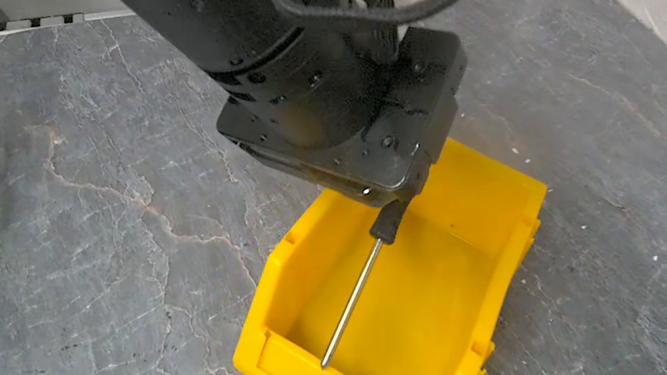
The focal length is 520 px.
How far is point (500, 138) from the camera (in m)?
0.48
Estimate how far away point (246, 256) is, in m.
0.37
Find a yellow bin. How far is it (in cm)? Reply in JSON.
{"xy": [439, 272], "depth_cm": 37.7}
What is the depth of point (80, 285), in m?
0.34
